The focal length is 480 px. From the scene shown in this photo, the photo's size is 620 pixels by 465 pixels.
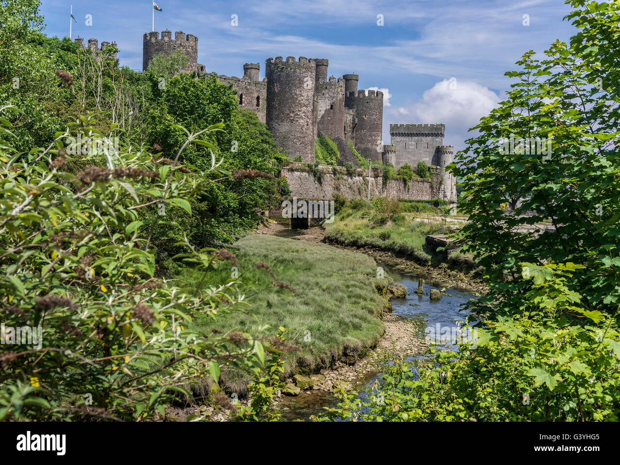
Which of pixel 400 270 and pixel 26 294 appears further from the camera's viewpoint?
pixel 400 270

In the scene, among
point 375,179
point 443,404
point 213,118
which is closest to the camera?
point 443,404

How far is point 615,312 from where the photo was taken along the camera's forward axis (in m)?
5.25

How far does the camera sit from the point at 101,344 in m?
2.57

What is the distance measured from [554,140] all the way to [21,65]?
12.9m

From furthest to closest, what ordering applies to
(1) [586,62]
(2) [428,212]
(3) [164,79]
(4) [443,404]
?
1. (2) [428,212]
2. (3) [164,79]
3. (1) [586,62]
4. (4) [443,404]

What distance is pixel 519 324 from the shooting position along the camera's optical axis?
14.6ft

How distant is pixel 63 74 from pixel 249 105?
5455cm

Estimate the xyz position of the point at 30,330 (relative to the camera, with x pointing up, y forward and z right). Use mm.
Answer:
(-499, 2428, -1427)

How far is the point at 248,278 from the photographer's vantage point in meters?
15.3

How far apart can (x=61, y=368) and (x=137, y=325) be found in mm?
620

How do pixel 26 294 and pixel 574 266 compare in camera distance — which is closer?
pixel 26 294

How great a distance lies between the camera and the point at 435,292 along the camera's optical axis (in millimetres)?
19599

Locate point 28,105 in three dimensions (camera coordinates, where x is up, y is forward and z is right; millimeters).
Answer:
(3167, 11854, -7017)

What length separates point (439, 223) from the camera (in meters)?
34.7

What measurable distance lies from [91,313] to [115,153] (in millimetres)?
1027

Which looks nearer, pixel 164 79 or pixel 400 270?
pixel 164 79

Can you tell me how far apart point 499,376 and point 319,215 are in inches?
1721

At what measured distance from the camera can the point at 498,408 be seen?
440 cm

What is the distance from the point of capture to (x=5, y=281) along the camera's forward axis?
2186 millimetres

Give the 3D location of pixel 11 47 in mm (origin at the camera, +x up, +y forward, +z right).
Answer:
(4819, 12390, -7792)

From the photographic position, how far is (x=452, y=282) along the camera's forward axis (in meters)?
23.2

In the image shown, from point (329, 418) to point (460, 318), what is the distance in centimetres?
1263
